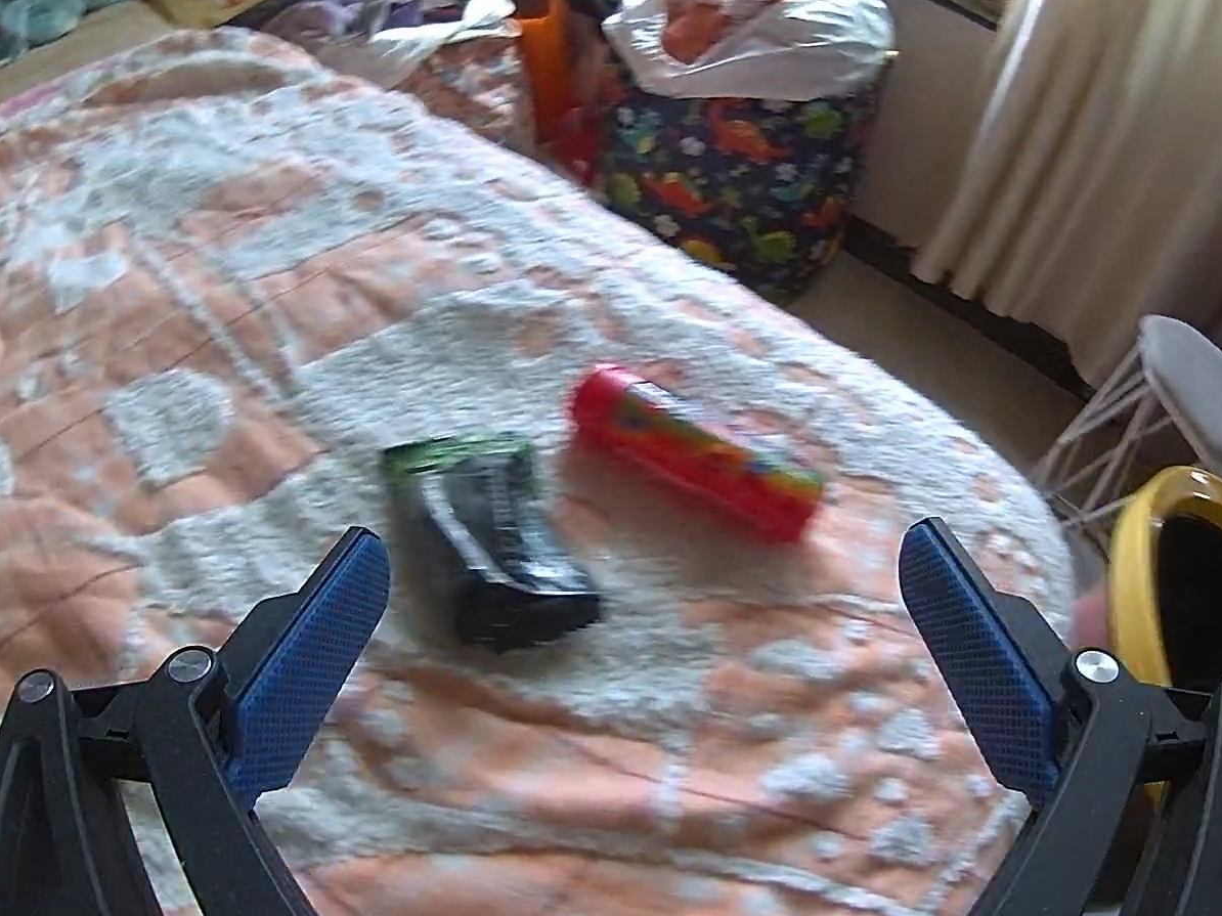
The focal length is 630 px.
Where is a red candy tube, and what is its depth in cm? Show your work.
Position in the image: (699, 466)
Edge pixels: (572, 390), (812, 518)
Apparent size = sqrt((812 - 572)**2 + (518 - 390)**2) = 272 px
Real size ~ 9.2 cm
Distance = focal length * real size / apparent size = 630 * 9.2 / 272 = 21.3 cm
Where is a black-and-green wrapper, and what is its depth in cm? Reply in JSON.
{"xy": [489, 537], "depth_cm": 17.1}
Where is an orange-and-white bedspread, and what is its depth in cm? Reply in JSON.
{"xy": [126, 348], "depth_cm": 19.6}
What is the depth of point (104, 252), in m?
0.24
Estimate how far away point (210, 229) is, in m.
0.26
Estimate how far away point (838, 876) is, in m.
0.13
